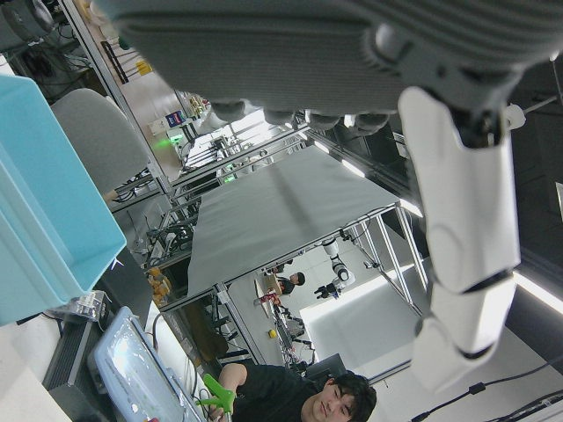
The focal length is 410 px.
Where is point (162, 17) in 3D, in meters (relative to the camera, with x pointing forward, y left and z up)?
(0.077, 0.023, 0.037)

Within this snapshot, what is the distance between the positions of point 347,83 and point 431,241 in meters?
0.040

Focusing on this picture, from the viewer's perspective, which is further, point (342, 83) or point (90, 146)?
point (90, 146)

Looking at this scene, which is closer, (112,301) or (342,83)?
(342,83)

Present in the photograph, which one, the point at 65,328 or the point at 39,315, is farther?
the point at 65,328

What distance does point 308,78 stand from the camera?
90mm

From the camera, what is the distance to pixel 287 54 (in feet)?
0.273

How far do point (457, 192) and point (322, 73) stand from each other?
0.037 metres

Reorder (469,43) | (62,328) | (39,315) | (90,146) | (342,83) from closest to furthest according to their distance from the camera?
(469,43)
(342,83)
(39,315)
(62,328)
(90,146)

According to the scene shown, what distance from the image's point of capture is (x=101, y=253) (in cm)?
71.9

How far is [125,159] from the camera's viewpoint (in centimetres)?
144.5

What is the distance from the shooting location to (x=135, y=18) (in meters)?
0.078

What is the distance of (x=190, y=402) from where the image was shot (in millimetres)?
1012

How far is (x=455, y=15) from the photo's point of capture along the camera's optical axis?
0.202ft

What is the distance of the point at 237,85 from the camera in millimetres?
93

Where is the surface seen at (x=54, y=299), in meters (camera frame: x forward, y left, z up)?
(0.529, 0.298, -0.117)

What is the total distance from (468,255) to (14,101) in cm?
77.3

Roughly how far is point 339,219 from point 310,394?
4.051ft

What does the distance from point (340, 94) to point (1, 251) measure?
0.559 m

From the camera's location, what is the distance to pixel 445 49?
0.066m

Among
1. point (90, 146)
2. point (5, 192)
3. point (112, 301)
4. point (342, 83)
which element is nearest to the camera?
point (342, 83)

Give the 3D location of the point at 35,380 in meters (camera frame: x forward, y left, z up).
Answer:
(0.552, 0.337, -0.233)

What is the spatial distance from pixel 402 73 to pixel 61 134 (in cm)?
74.0
